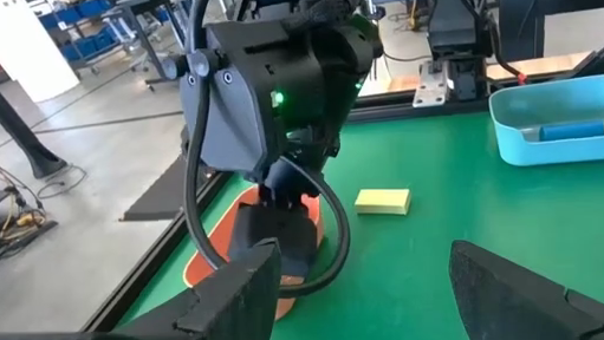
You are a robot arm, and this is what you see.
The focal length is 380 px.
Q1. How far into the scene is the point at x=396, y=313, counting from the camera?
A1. 33 cm

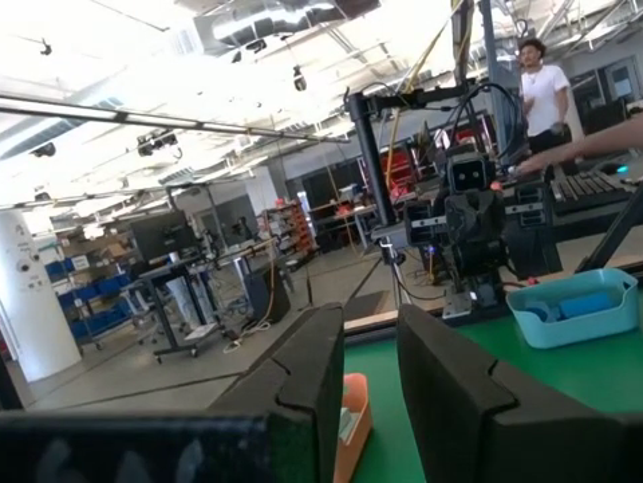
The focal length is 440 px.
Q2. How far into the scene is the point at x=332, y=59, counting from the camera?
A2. 500 cm

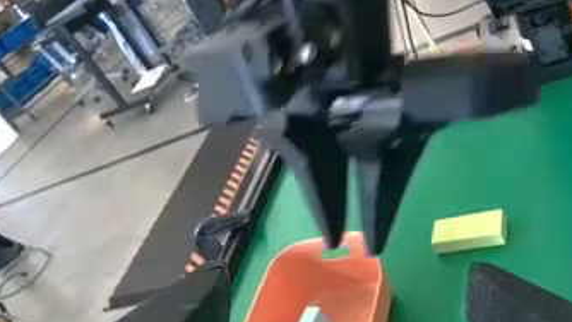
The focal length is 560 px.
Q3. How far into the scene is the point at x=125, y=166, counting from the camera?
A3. 403 cm

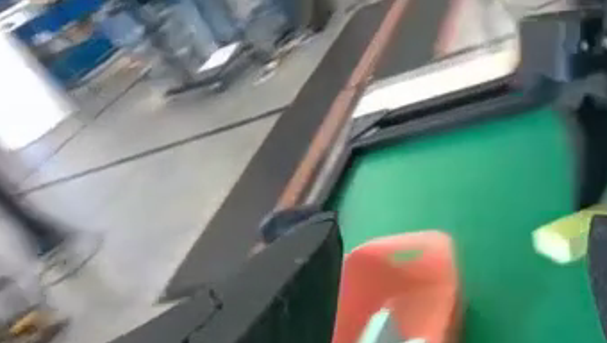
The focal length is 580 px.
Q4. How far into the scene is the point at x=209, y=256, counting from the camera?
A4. 279 cm

